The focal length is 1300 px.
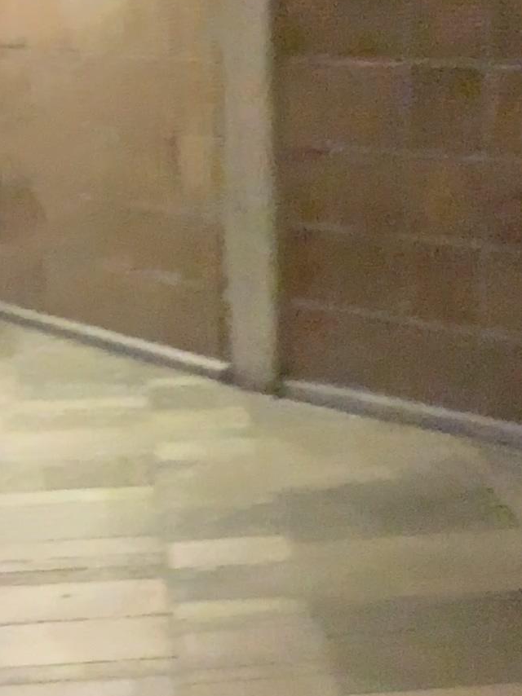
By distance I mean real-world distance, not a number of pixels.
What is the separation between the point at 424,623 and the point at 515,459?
3.27 ft

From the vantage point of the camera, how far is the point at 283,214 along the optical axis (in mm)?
4019

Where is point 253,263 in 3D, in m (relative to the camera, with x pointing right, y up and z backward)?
(-0.03, 0.27, -4.12)

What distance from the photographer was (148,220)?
173 inches

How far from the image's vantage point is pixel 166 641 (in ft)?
9.16

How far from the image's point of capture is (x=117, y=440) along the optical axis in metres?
3.96

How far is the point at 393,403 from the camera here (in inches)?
157

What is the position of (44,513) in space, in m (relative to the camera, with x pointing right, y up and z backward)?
(-0.57, -0.44, -3.44)

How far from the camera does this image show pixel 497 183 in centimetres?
359

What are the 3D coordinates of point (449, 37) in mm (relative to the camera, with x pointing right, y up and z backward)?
(515, 855, -3569)

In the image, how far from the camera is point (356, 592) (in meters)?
3.01

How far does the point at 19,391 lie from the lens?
4397 millimetres

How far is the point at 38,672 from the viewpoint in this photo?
2671 mm
